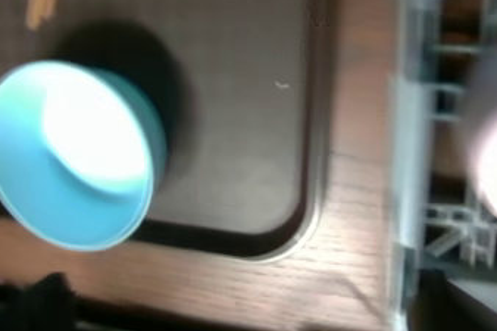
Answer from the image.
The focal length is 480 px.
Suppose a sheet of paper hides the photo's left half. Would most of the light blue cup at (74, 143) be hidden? yes
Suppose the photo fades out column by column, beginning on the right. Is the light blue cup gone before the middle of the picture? no
